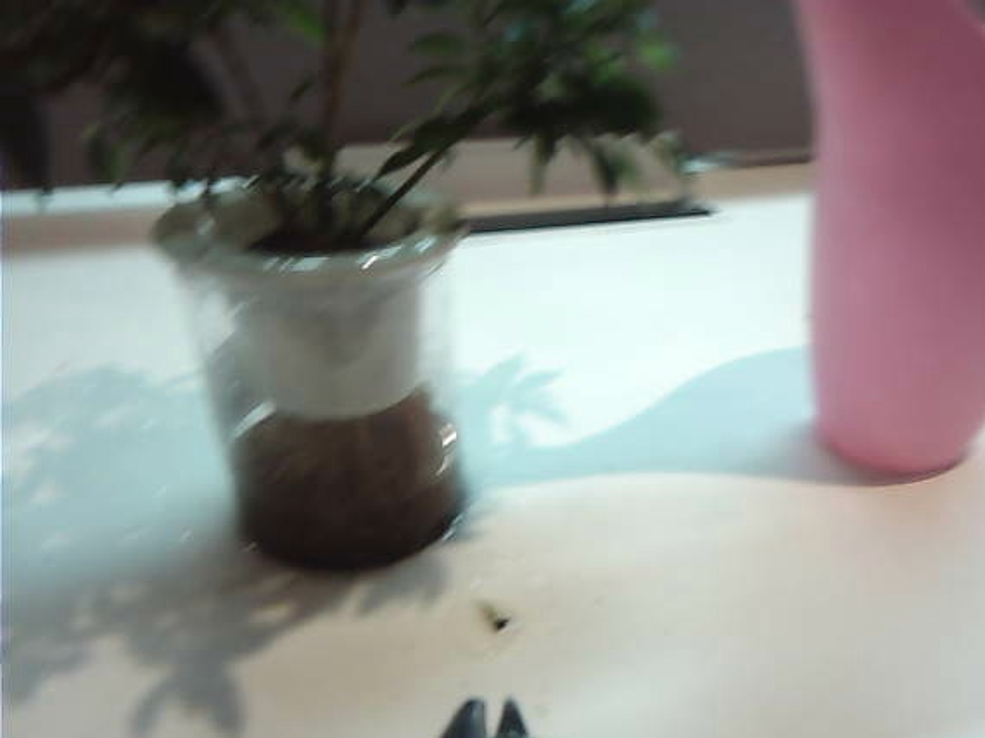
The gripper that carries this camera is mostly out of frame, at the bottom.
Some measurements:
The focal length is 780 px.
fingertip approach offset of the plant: 9 inches
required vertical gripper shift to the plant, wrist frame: Up: 2 inches
